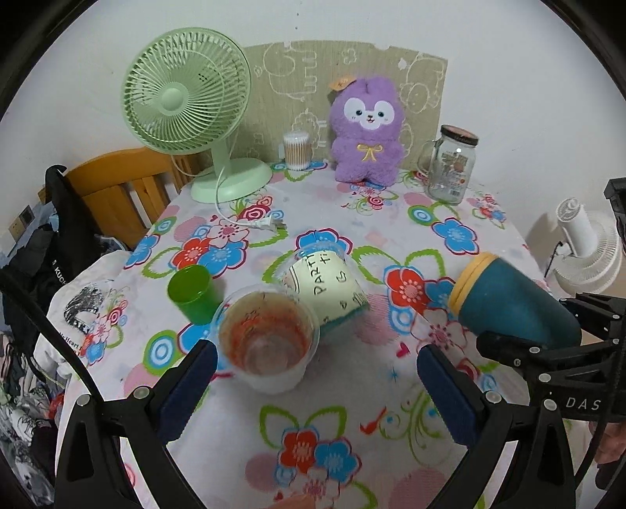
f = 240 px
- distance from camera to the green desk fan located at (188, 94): 22.1 cm
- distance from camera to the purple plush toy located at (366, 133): 36.0 cm
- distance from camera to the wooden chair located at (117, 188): 51.9 cm
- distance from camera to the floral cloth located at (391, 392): 19.2 cm
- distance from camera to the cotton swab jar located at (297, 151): 44.3 cm
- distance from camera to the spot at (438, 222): 35.4 cm
